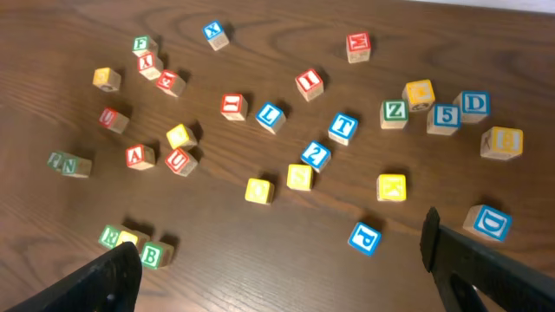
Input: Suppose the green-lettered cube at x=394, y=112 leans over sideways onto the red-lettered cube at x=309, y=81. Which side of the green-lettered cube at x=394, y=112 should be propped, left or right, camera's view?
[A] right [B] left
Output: B
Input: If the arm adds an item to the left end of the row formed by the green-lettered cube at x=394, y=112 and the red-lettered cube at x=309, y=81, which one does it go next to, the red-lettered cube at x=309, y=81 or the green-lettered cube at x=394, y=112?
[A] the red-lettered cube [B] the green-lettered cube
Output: A
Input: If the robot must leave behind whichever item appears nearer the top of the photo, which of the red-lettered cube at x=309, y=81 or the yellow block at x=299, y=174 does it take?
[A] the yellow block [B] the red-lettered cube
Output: A
